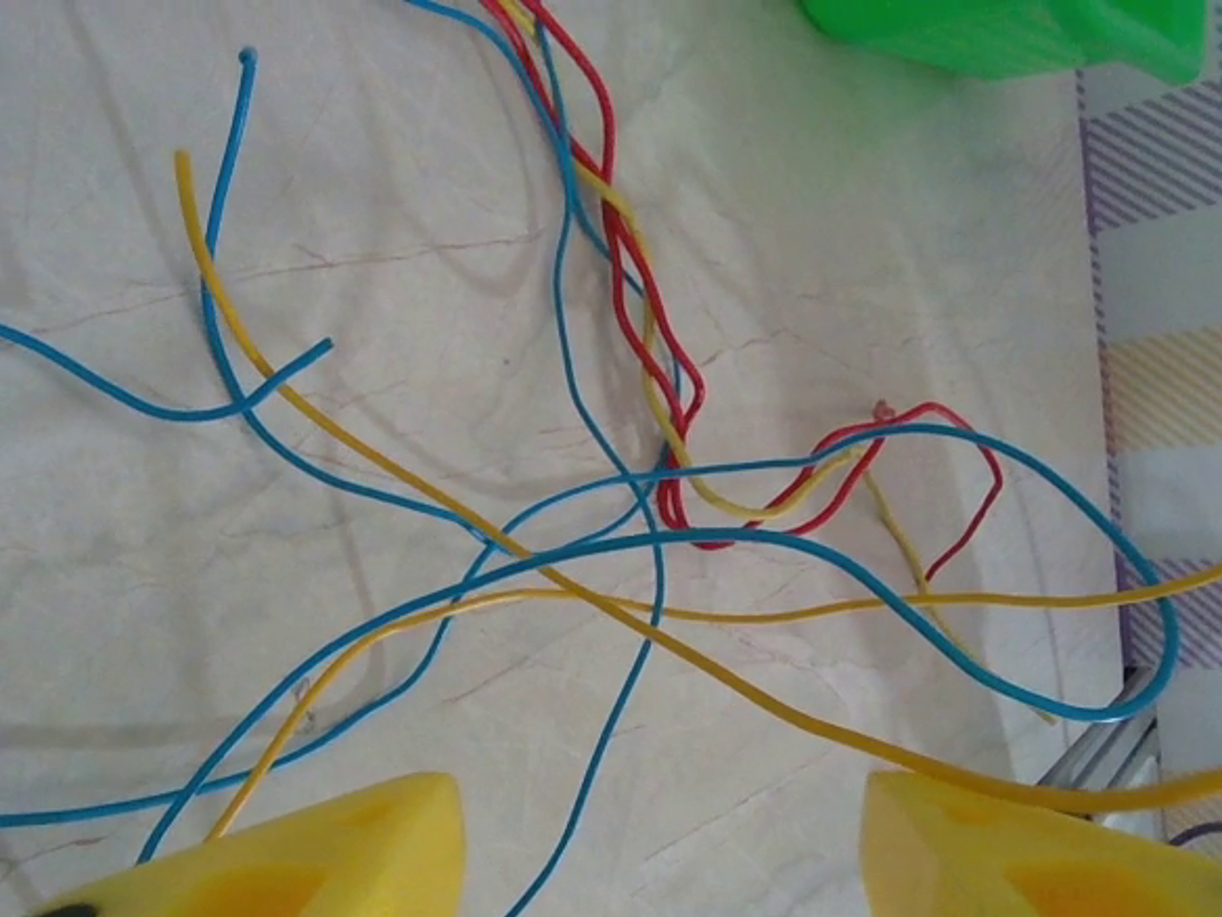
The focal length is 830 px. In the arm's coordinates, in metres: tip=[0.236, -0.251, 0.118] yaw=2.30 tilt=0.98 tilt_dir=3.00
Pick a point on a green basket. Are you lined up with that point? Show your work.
Green basket: pixel (967, 36)
Where the gripper would land if it went straight down: (277, 728)
Error right in the picture ≈ 0.216 m
Error up in the picture ≈ 0.231 m
Picture right, in the arm's axes = (cos(yaw), sin(yaw)) = (cos(2.30), sin(2.30)) = (-0.666, 0.746)
Picture up, in the arm's axes = (-sin(yaw), cos(yaw)) = (-0.746, -0.666)
Move = error right × picture right + error up × picture up = 0.216 × (-0.666, 0.746) + 0.231 × (-0.746, -0.666) = (-0.316, 0.007) m
Goal = tip + move = (0.236, -0.251) + (-0.316, 0.007) = (-0.080, -0.244) m
Length of the move = √((-0.316)² + 0.007²) = 0.316 m
Lined up (within 0.02 m)? 0.316 ≥ 0.02, so no
